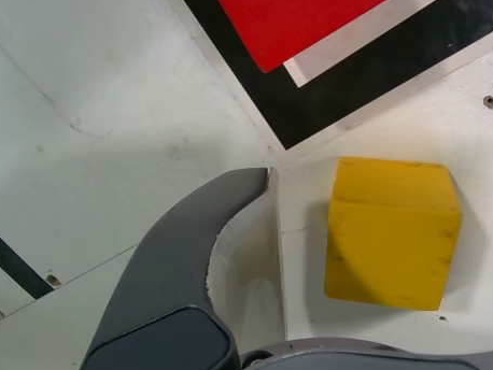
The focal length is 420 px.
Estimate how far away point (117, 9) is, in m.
0.155
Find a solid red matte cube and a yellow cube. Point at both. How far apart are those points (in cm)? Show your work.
Solid red matte cube: at (284, 1), depth ≈ 10.5 cm
Yellow cube: at (395, 211), depth ≈ 13.1 cm
Difference in the image plane ≈ 6.3 cm
Depth difference = 13.1 − 10.5 = 2.6 cm
Straight-line distance = √(difference in the image plane² + depth difference²) = √(6.3² + 2.6²) = 6.8 cm
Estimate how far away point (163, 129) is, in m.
0.176
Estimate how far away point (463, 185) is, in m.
0.160
